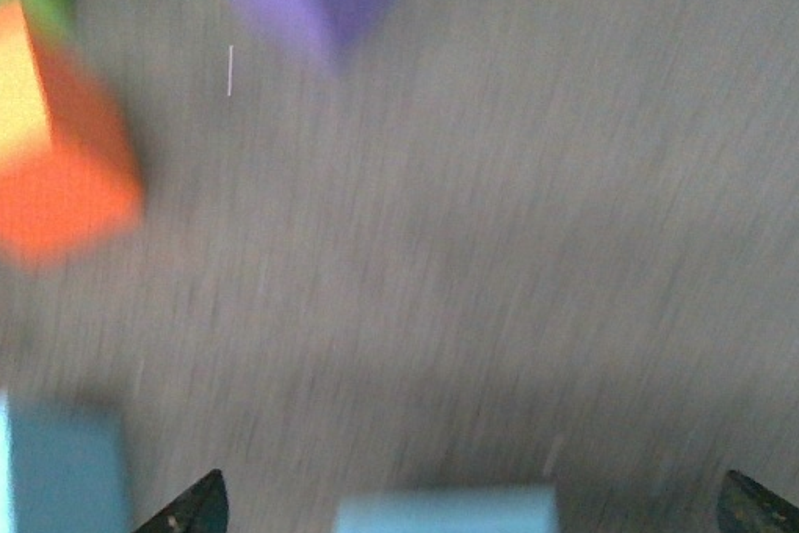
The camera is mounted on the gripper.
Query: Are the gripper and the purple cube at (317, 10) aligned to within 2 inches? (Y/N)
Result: N
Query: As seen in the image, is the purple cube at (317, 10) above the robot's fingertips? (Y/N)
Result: Y
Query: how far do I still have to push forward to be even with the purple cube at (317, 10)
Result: 18.9 centimetres
